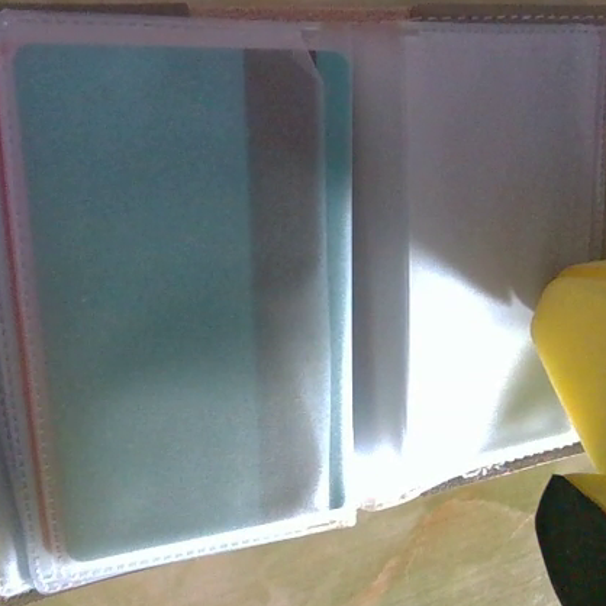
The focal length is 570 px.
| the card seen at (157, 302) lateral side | left |
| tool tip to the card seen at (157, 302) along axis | 1.4 centimeters |
